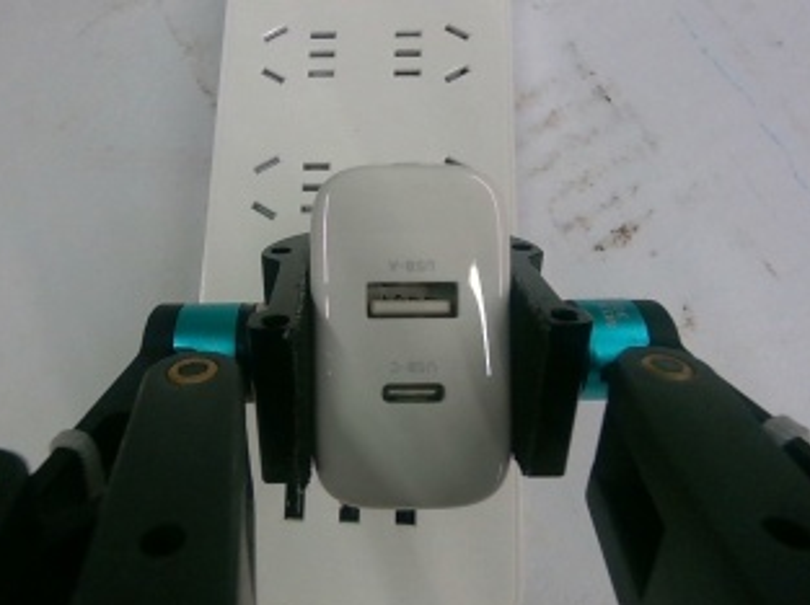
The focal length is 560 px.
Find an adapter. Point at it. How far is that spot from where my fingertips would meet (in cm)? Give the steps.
Where the fingertips would meet: pixel (395, 342), depth ≈ 11.2 cm
Adapter: pixel (407, 223), depth ≈ 9.7 cm
Ahead = object depth − fingertip depth = 9.7 − 11.2 = -1.5 cm
Right of the fingertips ≈ 0.1 cm
Down from the fingertips ≈ -2.1 cm
Total distance = √(ahead² + right² + down²) = √((-1.5)² + 0.1² + (-2.1)²) = 2.6 cm
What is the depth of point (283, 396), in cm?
8.5
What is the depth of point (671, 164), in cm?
18.3
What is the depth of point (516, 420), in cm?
9.7
